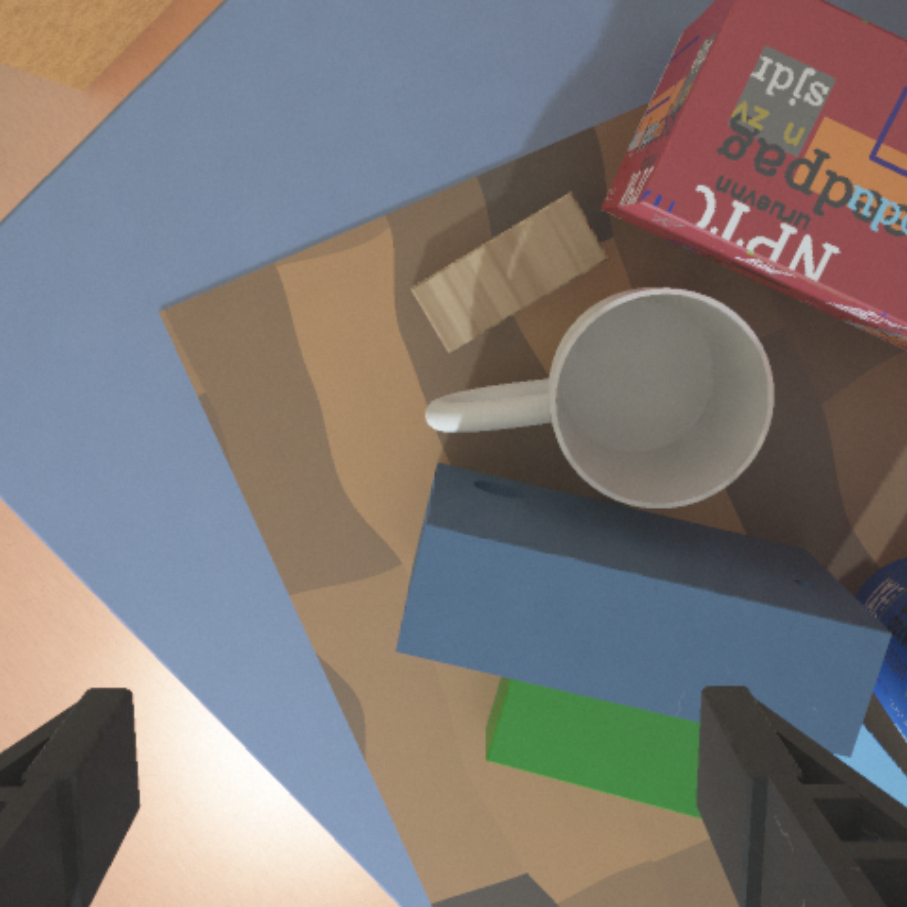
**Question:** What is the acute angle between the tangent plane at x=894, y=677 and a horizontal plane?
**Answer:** 87°

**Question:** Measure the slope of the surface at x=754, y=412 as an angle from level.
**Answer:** 88°

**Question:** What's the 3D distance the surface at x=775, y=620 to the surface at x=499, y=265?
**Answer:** 0.16 metres

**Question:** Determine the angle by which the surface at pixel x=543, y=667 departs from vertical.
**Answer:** 90°

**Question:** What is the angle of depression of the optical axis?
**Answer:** 79°

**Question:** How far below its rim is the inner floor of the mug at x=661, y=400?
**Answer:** 0.06 metres

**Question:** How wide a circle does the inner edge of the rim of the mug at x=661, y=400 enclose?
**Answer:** 0.07 metres

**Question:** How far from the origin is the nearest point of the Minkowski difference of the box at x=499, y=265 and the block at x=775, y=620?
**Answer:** 0.04 metres

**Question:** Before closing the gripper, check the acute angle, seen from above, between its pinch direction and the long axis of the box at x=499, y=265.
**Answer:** 30°

